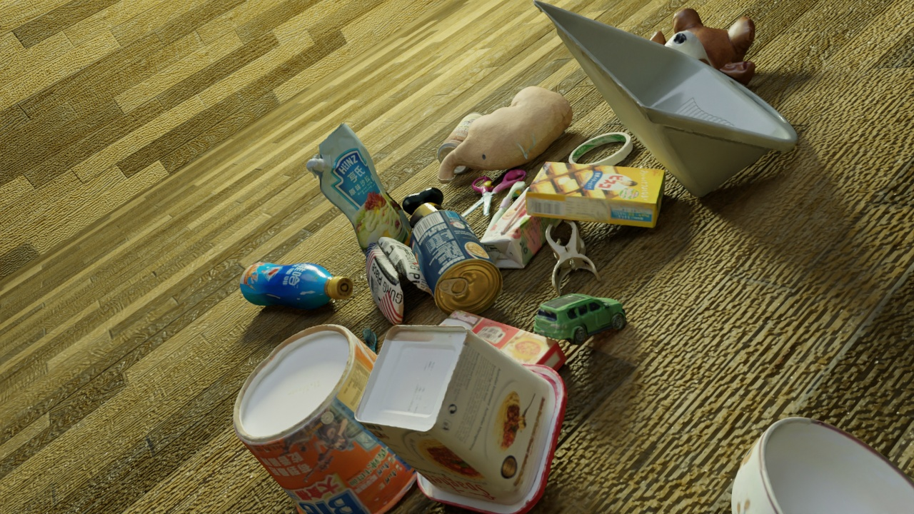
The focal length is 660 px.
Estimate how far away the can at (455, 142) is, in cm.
109.7
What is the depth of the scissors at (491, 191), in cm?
93.0
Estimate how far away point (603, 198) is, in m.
0.708
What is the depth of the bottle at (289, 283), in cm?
91.4
